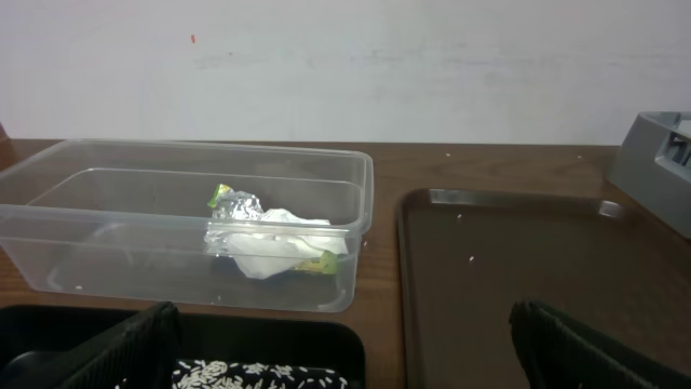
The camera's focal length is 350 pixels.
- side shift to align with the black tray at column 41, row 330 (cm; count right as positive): -23
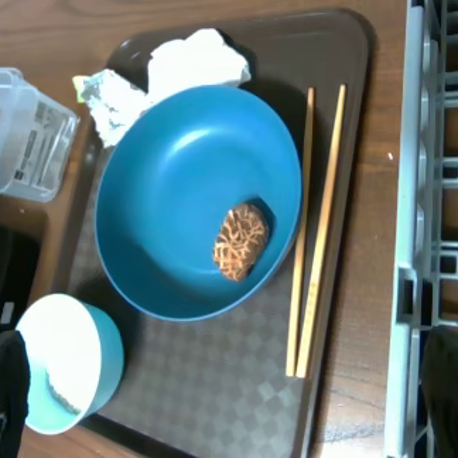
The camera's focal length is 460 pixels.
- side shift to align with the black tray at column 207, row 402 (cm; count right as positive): -2
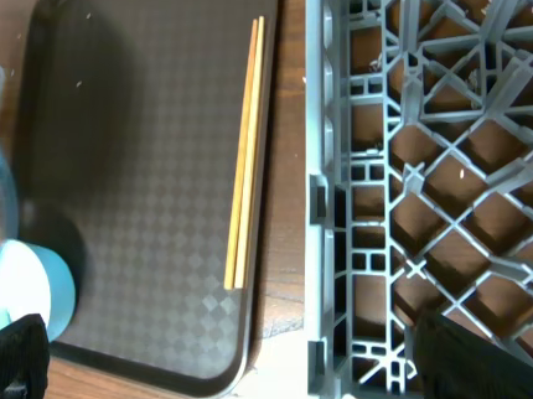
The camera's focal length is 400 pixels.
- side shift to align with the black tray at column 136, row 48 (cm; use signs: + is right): -10
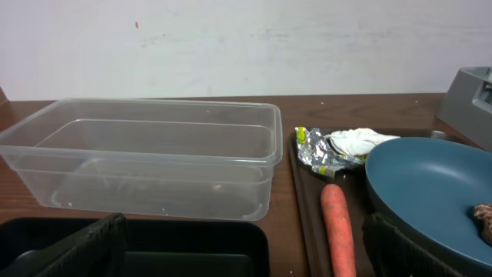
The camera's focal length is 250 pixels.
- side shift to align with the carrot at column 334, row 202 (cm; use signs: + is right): 10
